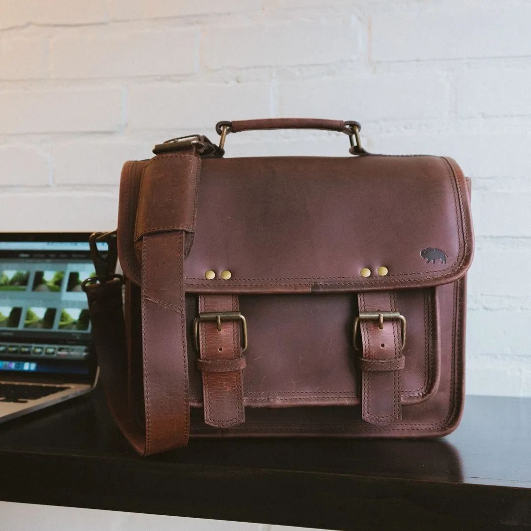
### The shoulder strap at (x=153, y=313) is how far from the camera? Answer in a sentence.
The shoulder strap at (x=153, y=313) sits about 629mm away.

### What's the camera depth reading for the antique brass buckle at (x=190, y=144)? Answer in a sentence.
I'd say 710mm.

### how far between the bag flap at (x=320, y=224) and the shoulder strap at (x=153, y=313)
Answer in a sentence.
It comes to 182mm.

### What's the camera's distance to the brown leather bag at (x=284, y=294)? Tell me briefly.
658mm.

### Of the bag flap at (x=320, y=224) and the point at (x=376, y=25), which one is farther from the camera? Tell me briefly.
Probably the point at (x=376, y=25).

